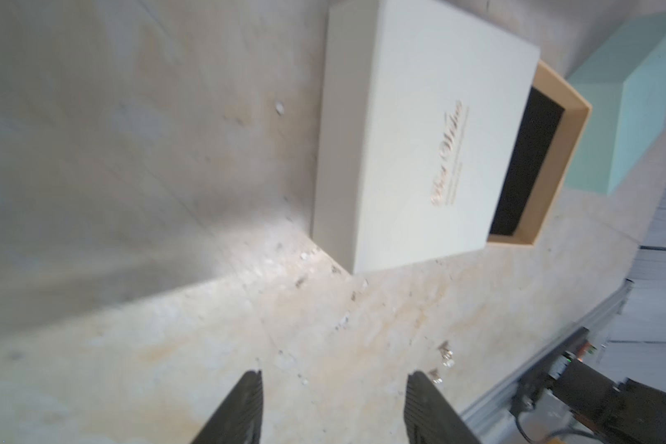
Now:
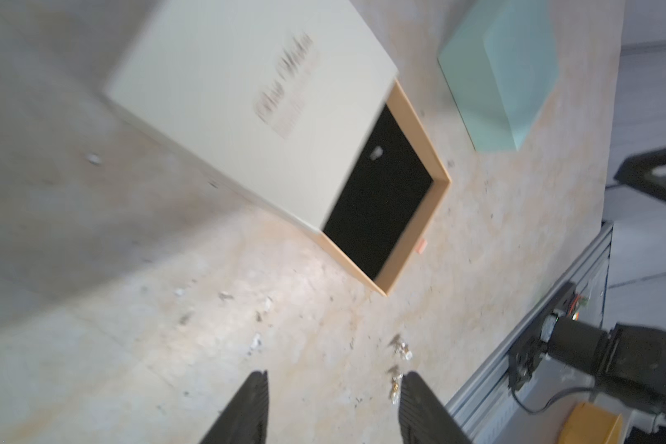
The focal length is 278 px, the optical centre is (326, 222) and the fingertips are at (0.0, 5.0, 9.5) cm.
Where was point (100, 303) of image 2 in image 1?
[243, 250]
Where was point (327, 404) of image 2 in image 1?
[376, 390]
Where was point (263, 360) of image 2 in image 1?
[344, 337]
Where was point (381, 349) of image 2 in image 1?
[430, 351]
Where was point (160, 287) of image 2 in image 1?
[291, 247]
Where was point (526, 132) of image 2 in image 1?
[619, 180]
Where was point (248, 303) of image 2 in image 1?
[350, 281]
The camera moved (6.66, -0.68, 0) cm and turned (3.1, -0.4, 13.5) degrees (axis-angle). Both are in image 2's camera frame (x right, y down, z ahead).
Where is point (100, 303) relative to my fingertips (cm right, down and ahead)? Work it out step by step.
Same point in image 1: (243, 250)
Lens distortion: small
Without the rotation = (243, 250) rotated by (-3.1, 0.4, -13.5) degrees = (255, 284)
Parallax in x = 255 - 100 = 155 px
Pixels from centre = 255 - 326 = -71 px
Depth = (focal length * move right - pixels from centre * move ahead) / parallax = (278 * 6.66 - (-71) * 0) / 155 = (1851.48 - 0) / 155 = 1851.48 / 155 = 11.9 cm
Right of the camera ≈ -9.7 cm
Down from the camera ≈ 3.2 cm
Offset = (right, down, depth) - fingertips = (-9.7, 3.2, 11.9) - (0.0, 5.0, 9.5) = (-9.7, -1.8, 2.4) cm
Would closing now pinch that exact spot? no
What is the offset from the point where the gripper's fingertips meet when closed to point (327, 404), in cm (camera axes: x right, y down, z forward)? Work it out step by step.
Same point in image 1: (376, 390)
Lens distortion: small
Without the rotation = (376, 390) rotated by (-3.1, 0.4, -13.5) degrees = (421, 394)
Parallax in x = 421 - 327 = 94 px
Pixels from centre = 421 - 326 = 95 px
Depth = (focal length * move right - pixels from centre * move ahead) / parallax = (278 * 6.66 - 95 * 0) / 94 = (1851.48 - 0) / 94 = 1851.48 / 94 = 19.7 cm
Right of the camera ≈ 0.0 cm
Down from the camera ≈ 12.1 cm
Offset = (right, down, depth) - fingertips = (0.0, 12.1, 19.7) - (0.0, 5.0, 9.5) = (0.0, 7.1, 10.2) cm
Would closing now pinch that exact spot? no
